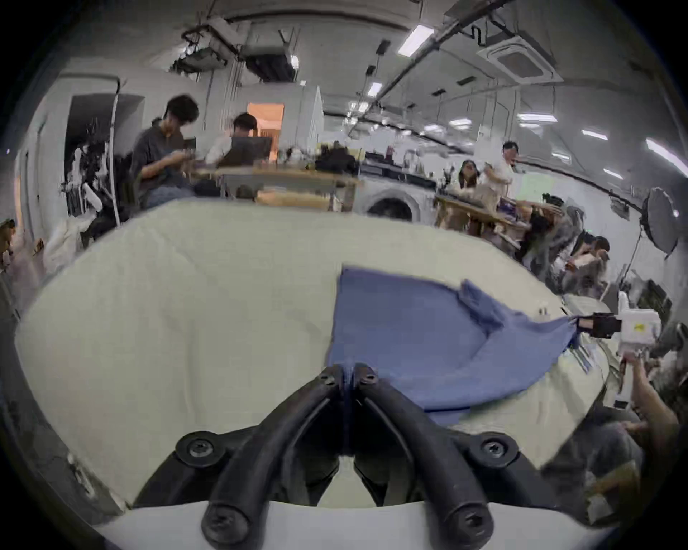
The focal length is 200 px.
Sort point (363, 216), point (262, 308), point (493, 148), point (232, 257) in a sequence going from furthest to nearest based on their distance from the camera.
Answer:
point (493, 148)
point (363, 216)
point (232, 257)
point (262, 308)

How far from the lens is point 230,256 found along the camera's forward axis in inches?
17.51

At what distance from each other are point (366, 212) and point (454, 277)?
939mm

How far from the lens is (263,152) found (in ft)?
3.856

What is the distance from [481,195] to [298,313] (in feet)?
6.060

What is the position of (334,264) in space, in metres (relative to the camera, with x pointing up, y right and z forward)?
(0.028, -0.025, 0.508)

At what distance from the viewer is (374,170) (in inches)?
47.94

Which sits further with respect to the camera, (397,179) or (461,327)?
(397,179)

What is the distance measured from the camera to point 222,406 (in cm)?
17.3

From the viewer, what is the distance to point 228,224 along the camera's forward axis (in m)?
0.625

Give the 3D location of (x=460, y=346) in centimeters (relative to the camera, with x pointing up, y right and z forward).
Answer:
(-12.0, 19.9, 29.9)

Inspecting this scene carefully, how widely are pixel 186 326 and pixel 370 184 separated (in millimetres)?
1285

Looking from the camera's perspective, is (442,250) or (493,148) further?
(493,148)

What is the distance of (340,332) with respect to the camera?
1.021ft

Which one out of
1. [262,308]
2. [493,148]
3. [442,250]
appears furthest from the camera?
[493,148]

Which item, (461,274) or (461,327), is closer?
(461,327)

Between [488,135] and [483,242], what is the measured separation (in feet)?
20.761

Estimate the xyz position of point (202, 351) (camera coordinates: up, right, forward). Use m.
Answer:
(-0.104, -0.195, 0.225)

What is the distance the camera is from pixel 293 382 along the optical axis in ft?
0.742

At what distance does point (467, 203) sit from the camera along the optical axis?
4.495ft

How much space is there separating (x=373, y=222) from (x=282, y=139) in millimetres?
5630

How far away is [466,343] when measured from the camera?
306 mm

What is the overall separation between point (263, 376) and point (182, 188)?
4.321 feet
